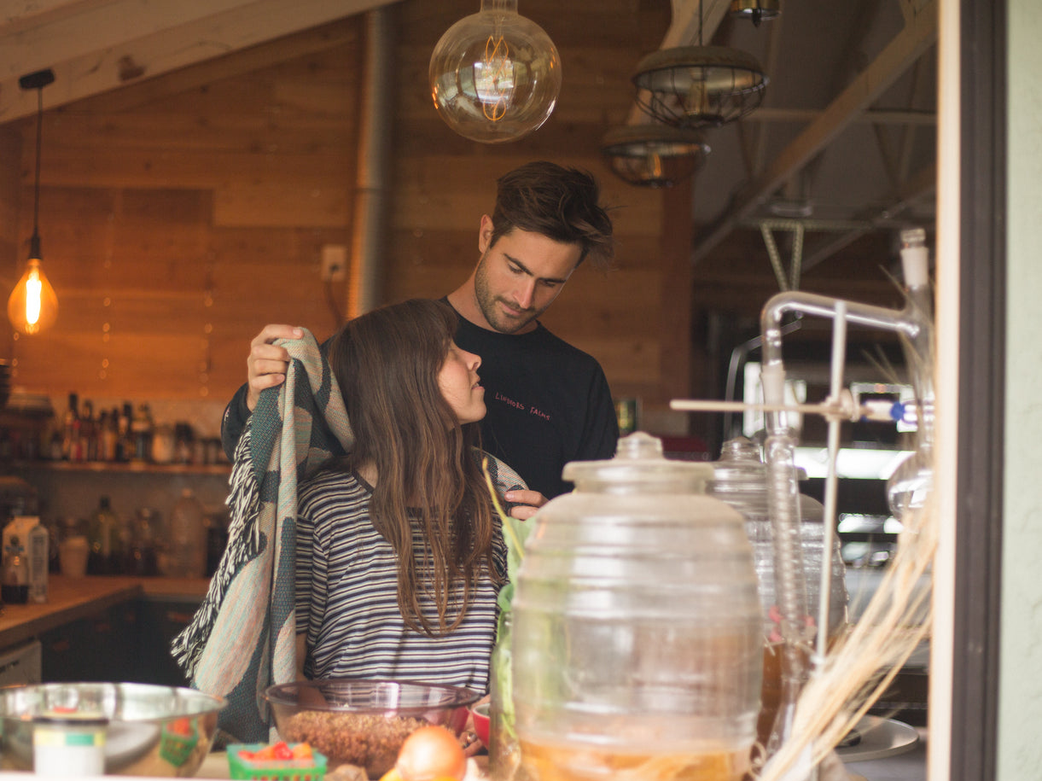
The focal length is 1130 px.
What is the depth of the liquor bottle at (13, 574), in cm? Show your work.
Edges: (15, 536), (14, 604)
True size ≈ 22.7 cm
Size in the image = sqrt((15 - 14)^2 + (604 - 536)^2) = 68 px
Depth = focal length * true size / size in the image = 1130 * 22.7 / 68 = 377.2 cm
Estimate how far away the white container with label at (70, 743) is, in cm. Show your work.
Edges: (32, 739), (106, 739)
True size ≈ 7.1 cm
Size in the image = 106 - 32 = 74 px
Depth = focal length * true size / size in the image = 1130 * 7.1 / 74 = 108.4 cm
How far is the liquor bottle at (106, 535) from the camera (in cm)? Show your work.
Edges: (105, 495), (104, 574)
True size ≈ 35.2 cm
Size in the image = sqrt((105 - 104)^2 + (574 - 495)^2) = 79 px
Depth = focal length * true size / size in the image = 1130 * 35.2 / 79 = 503.5 cm
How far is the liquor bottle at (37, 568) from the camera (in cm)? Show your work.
Edges: (37, 523), (37, 603)
True size ≈ 27.2 cm
Size in the image = 603 - 523 = 80 px
Depth = focal length * true size / size in the image = 1130 * 27.2 / 80 = 384.2 cm
